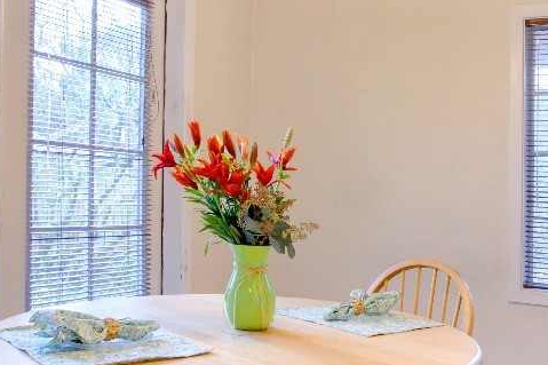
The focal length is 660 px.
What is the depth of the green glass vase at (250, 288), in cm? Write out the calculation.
Opposite edges: (248, 245), (248, 332)
Actual size ≈ 22.5 cm
Size in pixels = 332 − 245 = 87 px
Depth = focal length × actual size ÷ size in pixels = 660 × 22.5 ÷ 87 = 170.7 cm
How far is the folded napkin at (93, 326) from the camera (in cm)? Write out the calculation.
Opposite edges: (29, 317), (153, 334)
Actual size ≈ 27.7 cm
Size in pixels = √((153 − 29)² + (334 − 317)²) = 125 px
Depth = focal length × actual size ÷ size in pixels = 660 × 27.7 ÷ 125 = 146.3 cm
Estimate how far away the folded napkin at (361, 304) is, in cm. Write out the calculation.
Opposite edges: (326, 313), (398, 301)
Actual size ≈ 21.7 cm
Size in pixels = √((398 − 326)² + (313 − 301)²) = 73 px
Depth = focal length × actual size ÷ size in pixels = 660 × 21.7 ÷ 73 = 196.2 cm
